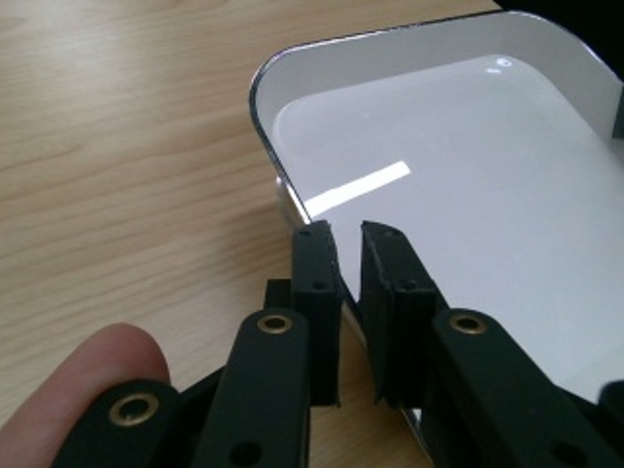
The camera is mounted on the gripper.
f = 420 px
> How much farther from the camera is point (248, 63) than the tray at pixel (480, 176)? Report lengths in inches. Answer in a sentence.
The gap is 2.3 inches.
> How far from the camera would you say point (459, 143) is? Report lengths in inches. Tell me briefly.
Roughly 7.0 inches from the viewpoint.
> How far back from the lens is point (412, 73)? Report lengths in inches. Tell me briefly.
Looks like 7.5 inches.
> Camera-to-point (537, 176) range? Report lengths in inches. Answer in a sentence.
It's roughly 7.1 inches from the lens.
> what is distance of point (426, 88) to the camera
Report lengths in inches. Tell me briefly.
About 7.4 inches from the camera.
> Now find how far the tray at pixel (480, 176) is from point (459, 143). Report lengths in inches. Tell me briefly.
Approximately 0.7 inches.
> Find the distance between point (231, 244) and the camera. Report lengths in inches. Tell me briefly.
6.6 inches, roughly.
